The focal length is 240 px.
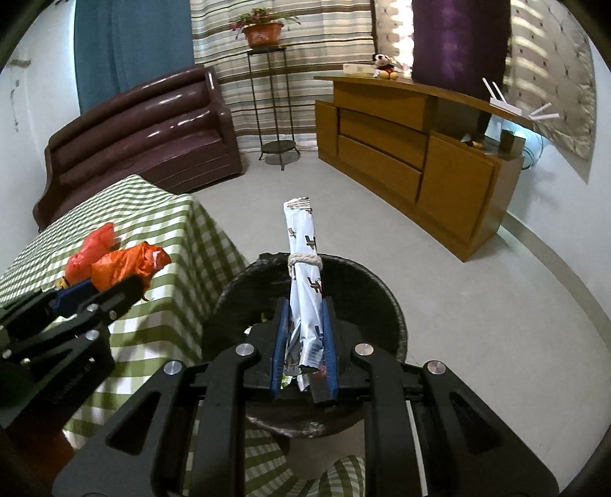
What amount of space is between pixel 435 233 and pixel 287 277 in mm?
962

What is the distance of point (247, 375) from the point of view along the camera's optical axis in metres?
0.07

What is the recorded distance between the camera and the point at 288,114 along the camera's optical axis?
1710 mm

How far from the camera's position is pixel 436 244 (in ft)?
3.31

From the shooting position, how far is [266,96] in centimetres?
162.8

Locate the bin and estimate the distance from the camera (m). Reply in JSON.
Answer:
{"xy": [367, 283], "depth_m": 0.281}

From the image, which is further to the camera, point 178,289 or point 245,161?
point 245,161

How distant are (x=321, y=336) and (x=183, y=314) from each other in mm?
150

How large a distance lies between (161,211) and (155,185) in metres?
1.47

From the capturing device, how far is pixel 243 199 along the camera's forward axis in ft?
4.72

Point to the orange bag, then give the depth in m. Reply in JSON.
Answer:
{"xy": [126, 265], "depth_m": 0.119}

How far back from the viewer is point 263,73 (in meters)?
1.50

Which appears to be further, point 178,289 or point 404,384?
point 178,289

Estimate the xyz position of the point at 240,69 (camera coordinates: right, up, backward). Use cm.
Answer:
(-57.9, 155.3, -157.7)

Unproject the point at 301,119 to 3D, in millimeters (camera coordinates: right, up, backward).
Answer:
(-37, 1047, -1746)

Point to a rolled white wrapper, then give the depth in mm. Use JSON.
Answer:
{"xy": [304, 267], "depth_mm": 127}

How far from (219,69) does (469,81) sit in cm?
196.8

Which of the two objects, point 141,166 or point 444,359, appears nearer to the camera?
point 444,359

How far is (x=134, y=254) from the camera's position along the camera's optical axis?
12.7 centimetres

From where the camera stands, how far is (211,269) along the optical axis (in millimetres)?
362
